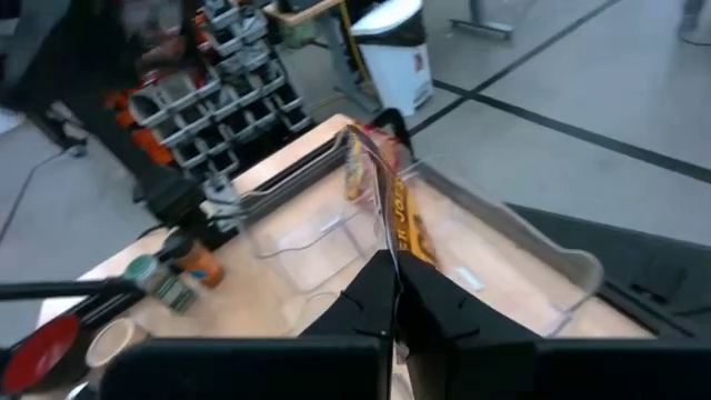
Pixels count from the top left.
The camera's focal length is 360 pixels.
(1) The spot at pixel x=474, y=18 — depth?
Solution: roughly 290 cm
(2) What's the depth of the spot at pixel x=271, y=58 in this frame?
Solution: roughly 218 cm
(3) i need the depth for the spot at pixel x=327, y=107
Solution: roughly 282 cm
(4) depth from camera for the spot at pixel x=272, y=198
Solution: roughly 69 cm
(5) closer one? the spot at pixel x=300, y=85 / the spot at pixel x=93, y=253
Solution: the spot at pixel x=93, y=253
